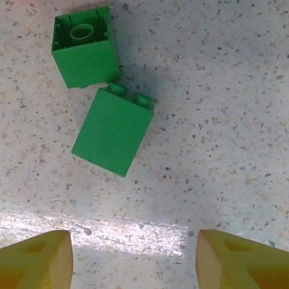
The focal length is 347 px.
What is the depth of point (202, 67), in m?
0.204
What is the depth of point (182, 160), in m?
0.212
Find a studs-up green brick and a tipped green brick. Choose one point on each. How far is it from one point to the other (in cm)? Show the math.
Studs-up green brick: pixel (83, 45), depth: about 17.7 cm
Tipped green brick: pixel (112, 131), depth: about 18.1 cm
Offset across the image: about 4.6 cm
Depth offset = 18.1 - 17.7 = 0.4 cm
Distance = sqrt(offset across the image^2 + depth offset^2) = sqrt(4.6^2 + 0.4^2) = 4.6 cm
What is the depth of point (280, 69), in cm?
20.1
